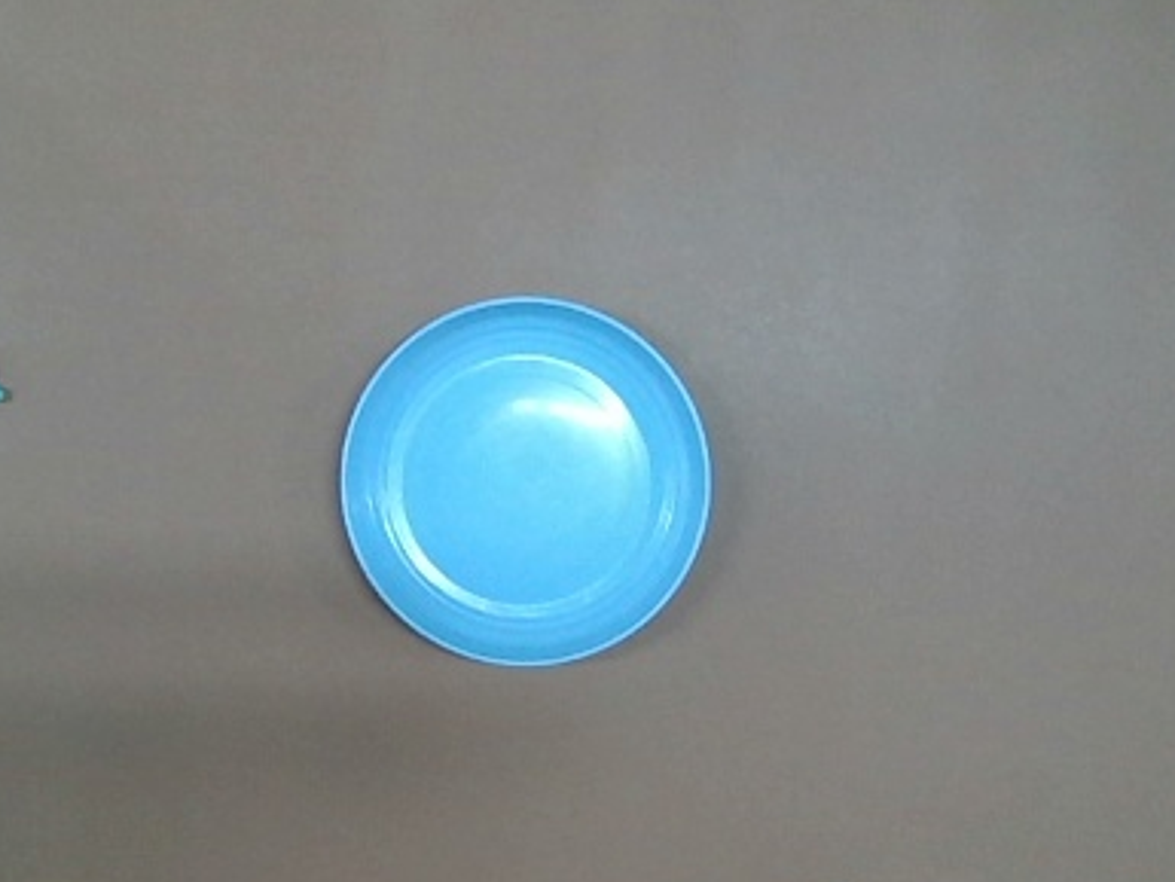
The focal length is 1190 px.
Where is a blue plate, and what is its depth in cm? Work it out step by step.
Pixel: (529, 483)
Endpoints: (343, 482), (709, 482)
Apparent size = 709 - 343 = 366 px
Real size ≈ 19.5 cm
Distance = focal length × real size / apparent size = 1190 × 19.5 / 366 = 63.4 cm
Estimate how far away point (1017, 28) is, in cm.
63.6
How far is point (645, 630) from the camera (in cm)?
65.6
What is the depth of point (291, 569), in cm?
65.7
